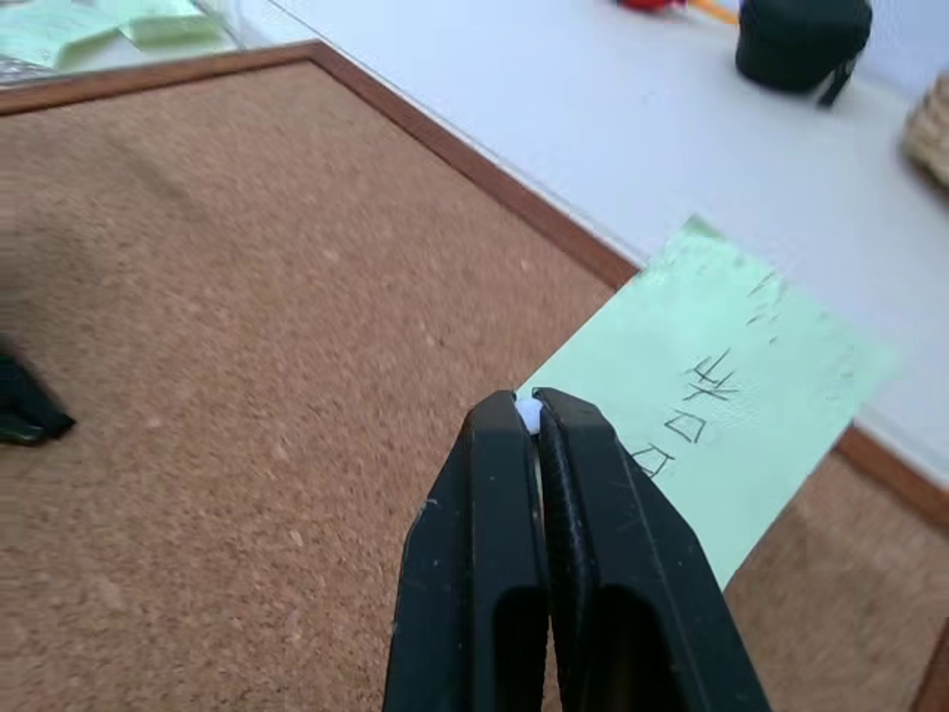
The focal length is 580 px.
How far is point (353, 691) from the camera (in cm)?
12.4
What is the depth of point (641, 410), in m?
0.125
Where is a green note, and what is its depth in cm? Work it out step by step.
Pixel: (722, 377)
Endpoints: (619, 292), (809, 472)
Size in pixels = sqrt((809 - 619)**2 + (472 - 292)**2) = 262 px
True size ~ 5.7 cm
Distance = focal length * true size / size in pixels = 580 * 5.7 / 262 = 12.6 cm
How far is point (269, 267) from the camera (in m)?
0.205
